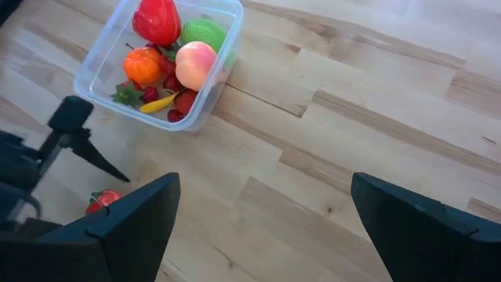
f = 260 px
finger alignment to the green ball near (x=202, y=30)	68 millimetres to the left; 71 millimetres up
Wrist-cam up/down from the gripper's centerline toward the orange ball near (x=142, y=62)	Up
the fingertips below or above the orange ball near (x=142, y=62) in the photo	Below
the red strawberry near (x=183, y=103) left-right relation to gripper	Left
